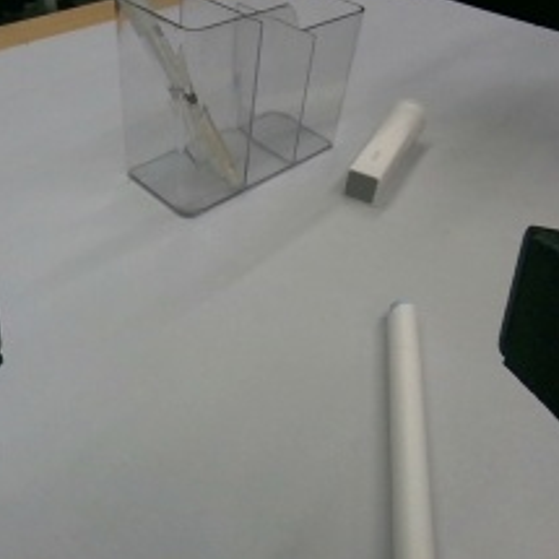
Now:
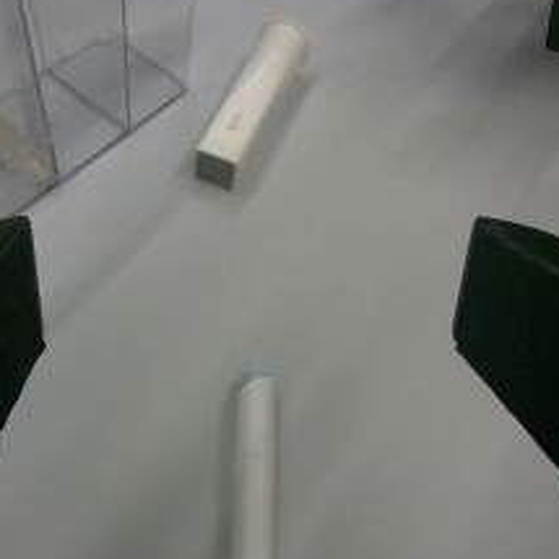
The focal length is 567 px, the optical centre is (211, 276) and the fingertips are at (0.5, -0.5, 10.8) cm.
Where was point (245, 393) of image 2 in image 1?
[394, 312]
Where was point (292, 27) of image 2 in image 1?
[415, 104]
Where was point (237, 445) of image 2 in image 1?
[390, 346]
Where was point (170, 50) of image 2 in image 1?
[326, 118]
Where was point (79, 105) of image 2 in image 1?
[258, 148]
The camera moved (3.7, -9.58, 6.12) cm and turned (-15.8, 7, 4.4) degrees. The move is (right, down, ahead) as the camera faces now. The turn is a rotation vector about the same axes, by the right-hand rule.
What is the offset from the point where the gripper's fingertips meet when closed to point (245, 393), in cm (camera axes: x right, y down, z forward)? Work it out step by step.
In image 1: (394, 312)
Lens distortion: small
Corrected for the turn = (394, 312) rotated by (15.8, -7, -4.4) degrees = (319, 143)
Disparity in y = 143 - 393 = -250 px
Pixels from centre = 143 - 276 = -133 px
Depth = (focal length * move down - pixels from centre * move ahead) / disparity = (567 * (-9.58) - (-133) * 6.12) / (-250) = (-5431.86 - (-813.96)) / (-250) = -4617.9 / (-250) = 18.5 cm
Right of the camera = (x - centre x) * depth / focal length = (245 - 211) * 18.5 / 567 = 1.1 cm
Down from the camera = (y - centre y) * depth / focal length = (393 - 276) * 18.5 / 567 = 3.8 cm
Offset = (right, down, depth) - fingertips = (1.1, 3.8, 18.5) - (0.5, -0.5, 10.8) = (0.6, 4.3, 7.7) cm
Is that point where the fingertips would close? no
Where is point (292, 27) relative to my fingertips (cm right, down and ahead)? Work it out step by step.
In image 1: (415, 104)
Lens distortion: small
Corrected for the turn = (415, 104) rotated by (15.8, -7, -4.4) degrees = (340, -92)
Disparity in y = -92 - 27 = -119 px
Pixels from centre = -92 - 276 = -368 px
Depth = (focal length * move down - pixels from centre * move ahead) / disparity = (567 * (-9.58) - (-368) * 6.12) / (-119) = (-5431.86 - (-2252.16)) / (-119) = -3179.7 / (-119) = 26.7 cm
Right of the camera = (x - centre x) * depth / focal length = (292 - 211) * 26.7 / 567 = 3.8 cm
Down from the camera = (y - centre y) * depth / focal length = (27 - 276) * 26.7 / 567 = -11.7 cm
Offset = (right, down, depth) - fingertips = (3.8, -11.7, 26.7) - (0.5, -0.5, 10.8) = (3.3, -11.2, 15.9) cm
Is that point where the fingertips would close? no
